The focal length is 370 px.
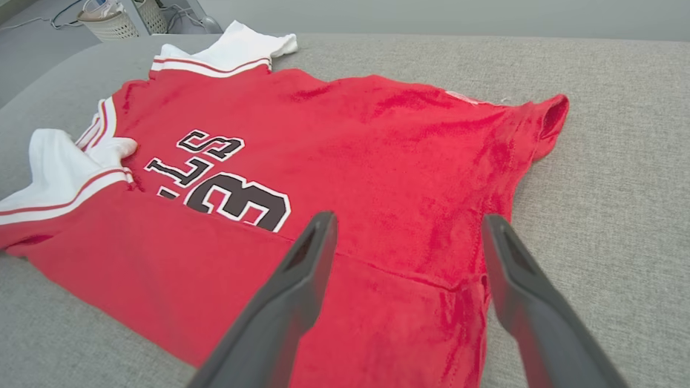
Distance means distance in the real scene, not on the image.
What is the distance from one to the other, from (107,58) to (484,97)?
0.54 meters

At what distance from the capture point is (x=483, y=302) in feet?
0.56

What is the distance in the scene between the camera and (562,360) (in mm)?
64

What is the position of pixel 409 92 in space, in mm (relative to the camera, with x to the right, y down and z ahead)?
(49, -77, 272)

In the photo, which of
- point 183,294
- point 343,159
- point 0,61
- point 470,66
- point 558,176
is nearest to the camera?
point 558,176

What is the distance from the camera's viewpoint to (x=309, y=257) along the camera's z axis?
91 mm

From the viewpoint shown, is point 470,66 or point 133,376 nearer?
point 133,376

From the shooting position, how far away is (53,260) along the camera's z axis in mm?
291

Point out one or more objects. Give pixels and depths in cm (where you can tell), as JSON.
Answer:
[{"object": "hem", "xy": [502, 190], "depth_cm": 19.4}, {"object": "basket", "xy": [118, 21]}, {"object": "garment", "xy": [366, 131], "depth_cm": 26.9}]

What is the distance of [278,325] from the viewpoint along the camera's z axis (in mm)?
75

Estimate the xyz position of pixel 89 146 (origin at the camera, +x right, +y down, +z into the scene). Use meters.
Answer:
(-0.246, -0.046, 0.380)

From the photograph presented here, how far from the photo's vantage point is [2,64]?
2.10m

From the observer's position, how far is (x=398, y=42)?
37.4 centimetres

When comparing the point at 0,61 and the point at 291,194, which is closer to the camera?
the point at 291,194

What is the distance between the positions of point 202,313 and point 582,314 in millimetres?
209

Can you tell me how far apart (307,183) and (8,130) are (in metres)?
0.46

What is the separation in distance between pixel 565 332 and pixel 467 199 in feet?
0.48

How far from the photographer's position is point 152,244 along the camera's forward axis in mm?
267
